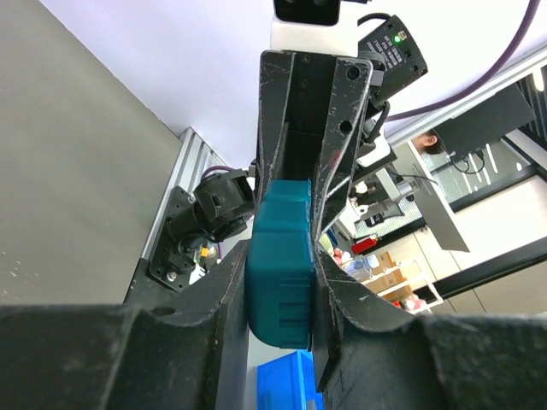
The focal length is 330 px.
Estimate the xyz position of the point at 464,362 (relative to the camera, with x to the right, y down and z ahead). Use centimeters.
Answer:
(1.8, 1.5, 3.2)

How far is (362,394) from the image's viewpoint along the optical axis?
0.06 metres

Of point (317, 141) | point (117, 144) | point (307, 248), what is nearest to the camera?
point (307, 248)

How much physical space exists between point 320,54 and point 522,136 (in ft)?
16.50

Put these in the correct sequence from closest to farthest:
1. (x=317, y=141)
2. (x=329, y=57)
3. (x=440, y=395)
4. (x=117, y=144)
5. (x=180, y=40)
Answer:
(x=440, y=395) < (x=329, y=57) < (x=317, y=141) < (x=117, y=144) < (x=180, y=40)

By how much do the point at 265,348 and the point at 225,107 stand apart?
1.648 feet

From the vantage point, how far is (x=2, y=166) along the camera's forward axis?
0.35 m

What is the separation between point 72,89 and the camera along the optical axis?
0.50m

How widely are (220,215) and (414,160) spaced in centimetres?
65.7

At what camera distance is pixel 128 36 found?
24.18 inches

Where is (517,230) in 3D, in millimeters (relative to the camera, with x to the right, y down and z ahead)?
(2844, 293, 3920)

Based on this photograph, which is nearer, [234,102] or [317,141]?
[317,141]

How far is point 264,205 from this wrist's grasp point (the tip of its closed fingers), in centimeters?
2.1

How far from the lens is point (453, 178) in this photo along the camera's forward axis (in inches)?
178.38

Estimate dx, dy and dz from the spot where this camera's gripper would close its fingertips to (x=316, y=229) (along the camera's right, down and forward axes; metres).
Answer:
(0.020, -0.006, 0.035)

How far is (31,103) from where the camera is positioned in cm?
42.3

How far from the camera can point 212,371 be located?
63 millimetres

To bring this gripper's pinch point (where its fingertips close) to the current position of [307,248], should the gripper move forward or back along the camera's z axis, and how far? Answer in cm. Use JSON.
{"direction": "back", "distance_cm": 2.8}

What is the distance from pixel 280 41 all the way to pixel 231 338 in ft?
0.65

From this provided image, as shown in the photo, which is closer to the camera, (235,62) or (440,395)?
(440,395)

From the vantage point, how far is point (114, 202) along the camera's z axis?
1.520ft

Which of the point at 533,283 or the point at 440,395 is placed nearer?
the point at 440,395

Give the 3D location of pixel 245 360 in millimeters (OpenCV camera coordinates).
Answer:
(-12, 56, 119)

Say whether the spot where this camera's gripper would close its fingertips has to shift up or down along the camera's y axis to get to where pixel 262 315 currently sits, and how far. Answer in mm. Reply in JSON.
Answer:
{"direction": "down", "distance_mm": 19}

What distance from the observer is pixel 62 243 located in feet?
1.21

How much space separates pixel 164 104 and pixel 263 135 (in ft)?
1.94

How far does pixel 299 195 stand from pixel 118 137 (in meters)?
0.47
